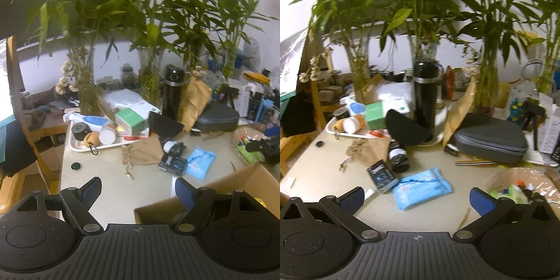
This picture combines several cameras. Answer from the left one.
Query: how far the table @ (x=108, y=172) from the open cardboard box @ (x=254, y=183)
(in centimetres)
Result: I'd say 38cm.
Query: distance from camera to the open cardboard box @ (x=254, y=183), in centimetres?
Result: It's about 26cm away.
Query: Does the white tray @ (x=79, y=146) appear deeper in the image than the surface at (x=52, y=121)? True or false?
Result: False.
Query: Is it the table @ (x=108, y=172) or the surface at (x=166, y=26) that's closer to the camera?
Result: Should be the table @ (x=108, y=172).
Query: The surface at (x=233, y=153) is less than 80cm from camera, true? True or false?
Result: True.
